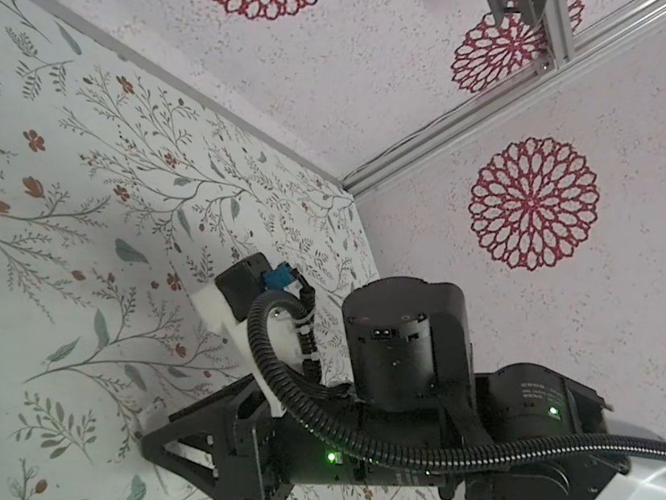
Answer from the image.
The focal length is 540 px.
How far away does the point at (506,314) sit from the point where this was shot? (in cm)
Roughly 86.2 centimeters.
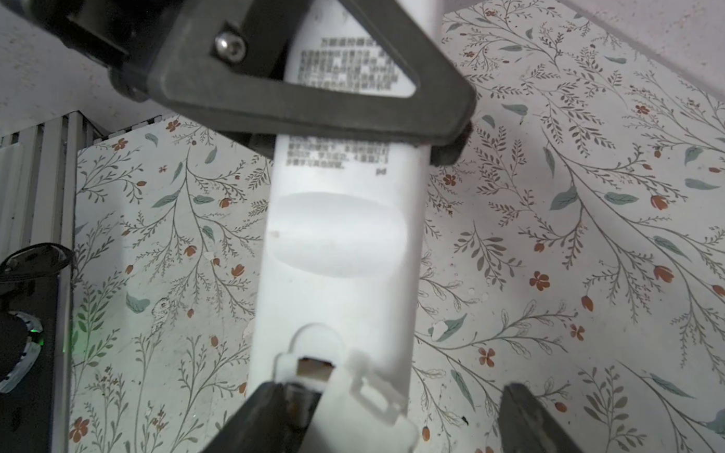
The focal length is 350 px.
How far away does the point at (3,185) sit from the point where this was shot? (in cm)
Roughly 43.8 centimeters.
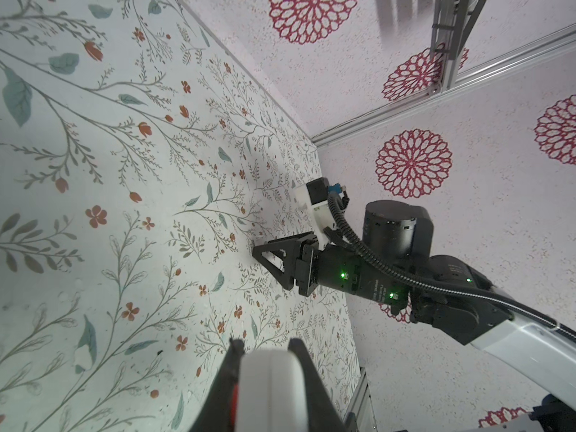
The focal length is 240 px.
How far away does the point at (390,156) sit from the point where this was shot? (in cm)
Roughly 82.1 centimeters.
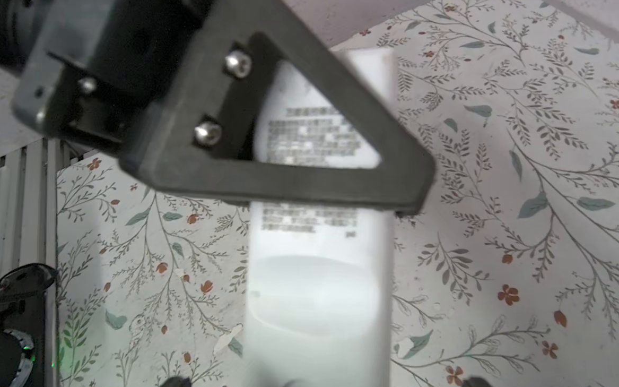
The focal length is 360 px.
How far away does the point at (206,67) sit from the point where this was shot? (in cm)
Roughly 10.3 centimeters.
